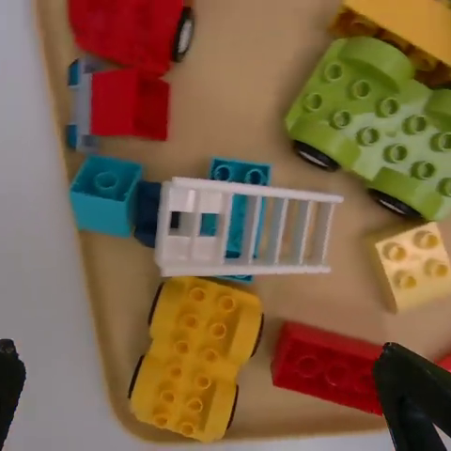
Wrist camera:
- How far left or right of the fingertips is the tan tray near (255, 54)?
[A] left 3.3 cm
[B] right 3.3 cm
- B
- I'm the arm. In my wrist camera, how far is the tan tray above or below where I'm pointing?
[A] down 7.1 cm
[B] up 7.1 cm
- B
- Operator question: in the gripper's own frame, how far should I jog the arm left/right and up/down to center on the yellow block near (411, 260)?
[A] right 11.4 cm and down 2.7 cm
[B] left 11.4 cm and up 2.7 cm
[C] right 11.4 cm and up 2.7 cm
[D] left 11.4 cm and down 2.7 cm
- A
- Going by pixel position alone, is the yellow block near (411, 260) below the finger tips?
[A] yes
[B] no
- B
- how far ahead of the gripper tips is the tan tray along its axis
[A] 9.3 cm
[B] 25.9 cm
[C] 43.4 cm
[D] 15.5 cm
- D
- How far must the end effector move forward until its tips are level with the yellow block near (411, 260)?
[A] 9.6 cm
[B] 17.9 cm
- A
